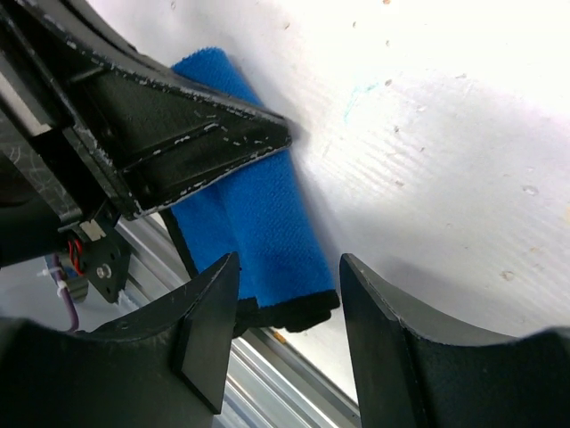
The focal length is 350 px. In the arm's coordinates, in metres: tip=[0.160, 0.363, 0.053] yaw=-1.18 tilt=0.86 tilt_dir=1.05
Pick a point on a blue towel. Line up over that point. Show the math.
Blue towel: at (250, 213)
Going straight down, the gripper lands at: (337, 238)
Error right in the image ~ -0.034 m
Error up in the image ~ 0.014 m
Image right, in the arm's axes = (cos(yaw), sin(yaw)) = (cos(-1.18), sin(-1.18)) = (0.381, -0.925)
Image up, in the arm's axes = (-sin(yaw), cos(yaw)) = (0.925, 0.381)
Move = error right * image right + error up * image up = -0.034 * (0.381, -0.925) + 0.014 * (0.925, 0.381) = (0.000, 0.037) m
New position = tip + move = (0.160, 0.363) + (0.000, 0.037) = (0.160, 0.400) m
Length of the move = sqrt(0.000**2 + 0.037**2) = 0.037 m
Lined up before the move (within 0.02 m)? 0.037 >= 0.02, so no
